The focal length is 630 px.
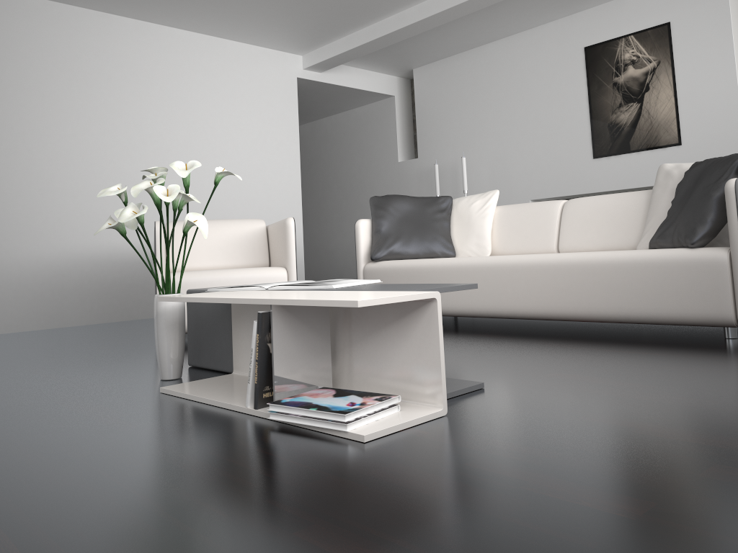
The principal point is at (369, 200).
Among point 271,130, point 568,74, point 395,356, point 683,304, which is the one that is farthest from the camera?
point 271,130

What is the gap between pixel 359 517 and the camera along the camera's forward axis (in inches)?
39.9

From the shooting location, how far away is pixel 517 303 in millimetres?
3234

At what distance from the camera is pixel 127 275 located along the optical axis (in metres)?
5.08

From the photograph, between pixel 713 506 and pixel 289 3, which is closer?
pixel 713 506

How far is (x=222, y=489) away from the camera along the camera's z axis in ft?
3.82

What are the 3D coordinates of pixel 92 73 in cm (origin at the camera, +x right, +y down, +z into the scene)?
(-220, -101, 505)

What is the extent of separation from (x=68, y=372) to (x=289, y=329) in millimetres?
1363

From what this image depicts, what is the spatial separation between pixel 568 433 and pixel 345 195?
6.66 m

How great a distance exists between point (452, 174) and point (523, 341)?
157 inches

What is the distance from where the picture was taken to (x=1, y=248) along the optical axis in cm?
450

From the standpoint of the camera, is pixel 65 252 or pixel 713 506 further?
pixel 65 252

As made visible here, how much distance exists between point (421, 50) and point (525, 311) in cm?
395

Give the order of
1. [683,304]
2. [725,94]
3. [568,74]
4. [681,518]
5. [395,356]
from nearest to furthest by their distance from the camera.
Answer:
[681,518], [395,356], [683,304], [725,94], [568,74]

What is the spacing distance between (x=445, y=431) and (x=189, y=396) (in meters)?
0.88

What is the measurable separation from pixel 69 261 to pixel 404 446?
163 inches

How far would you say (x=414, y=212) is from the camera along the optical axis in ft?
13.7

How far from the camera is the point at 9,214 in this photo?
4.56 meters

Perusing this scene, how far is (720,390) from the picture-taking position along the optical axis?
174cm

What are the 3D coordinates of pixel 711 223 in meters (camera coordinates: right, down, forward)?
(1.45, 0.10, 2.68)

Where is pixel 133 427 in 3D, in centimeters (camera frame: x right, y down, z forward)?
(-61, 59, 166)

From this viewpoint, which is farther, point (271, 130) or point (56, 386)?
point (271, 130)

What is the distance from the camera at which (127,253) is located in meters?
5.10
